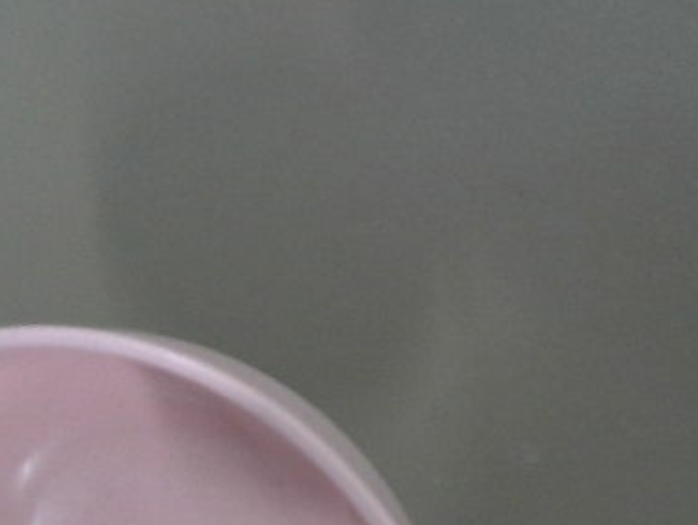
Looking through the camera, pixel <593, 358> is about 11.5 in away.
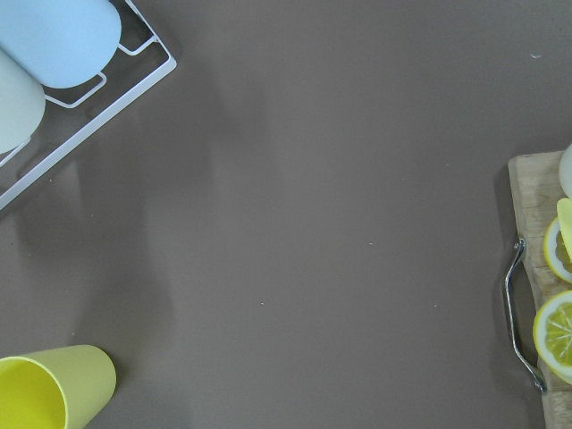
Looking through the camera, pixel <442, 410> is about 12.5 in away.
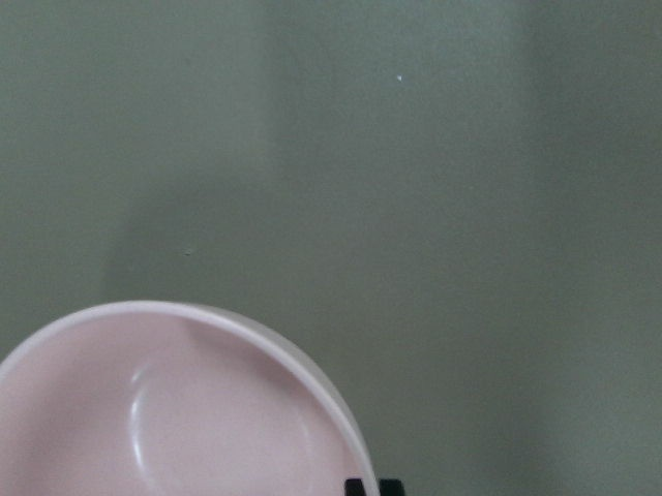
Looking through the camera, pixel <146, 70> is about 9.8 in away.
